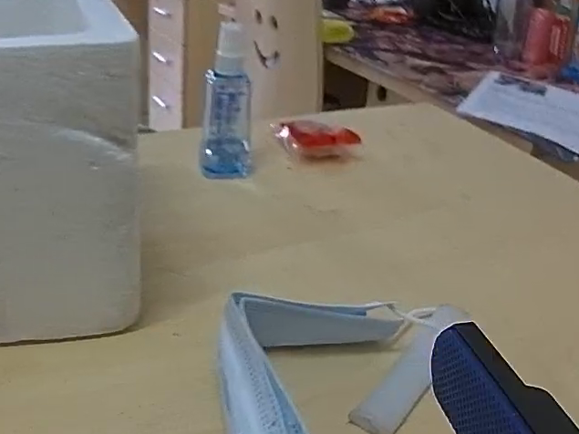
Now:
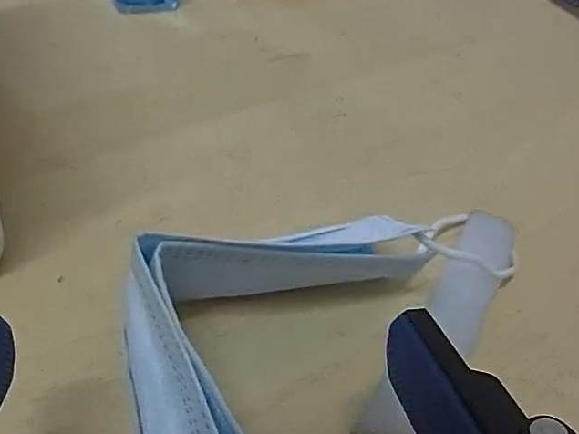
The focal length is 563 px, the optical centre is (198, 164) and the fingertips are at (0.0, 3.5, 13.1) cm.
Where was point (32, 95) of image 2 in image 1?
[153, 227]
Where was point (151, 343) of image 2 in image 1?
[234, 351]
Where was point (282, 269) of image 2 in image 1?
[315, 323]
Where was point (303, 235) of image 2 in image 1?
[325, 312]
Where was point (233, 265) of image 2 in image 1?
[287, 318]
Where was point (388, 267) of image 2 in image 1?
[380, 330]
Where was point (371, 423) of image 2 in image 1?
[361, 413]
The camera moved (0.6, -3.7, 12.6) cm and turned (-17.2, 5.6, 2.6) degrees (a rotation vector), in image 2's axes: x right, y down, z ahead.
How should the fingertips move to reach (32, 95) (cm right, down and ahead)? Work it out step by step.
In image 1: (153, 227)
Lens distortion: too large to triangulate
Depth: about 26.1 cm
Right of the camera: about -8.0 cm
Down from the camera: about -3.3 cm
From the fingertips = (right, down, depth) - fingertips = (-8.0, -3.3, 26.1) - (0.0, 3.5, 13.1) = (-8.0, -6.8, 13.0) cm
Between the fingers? no
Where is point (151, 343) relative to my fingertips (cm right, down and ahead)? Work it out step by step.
In image 1: (234, 351)
Lens distortion: small
Corrected for the turn = (234, 351) rotated by (17.2, -5.6, -2.6) degrees = (182, 175)
Disparity in y = 175 - 343 = -168 px
Pixels from centre = 175 - 164 = 11 px
Depth = (focal length * move down - pixels from centre * move ahead) / disparity = (563 * (-3.7) - 11 * 12.6) / (-168) = (-2083.1 - 138.6) / (-168) = -2221.7 / (-168) = 13.2 cm
Right of the camera: about -1.1 cm
Down from the camera: about 4.4 cm
From the fingertips = (right, down, depth) - fingertips = (-1.1, 4.4, 13.2) - (0.0, 3.5, 13.1) = (-1.1, 0.9, 0.1) cm
Between the fingers? yes
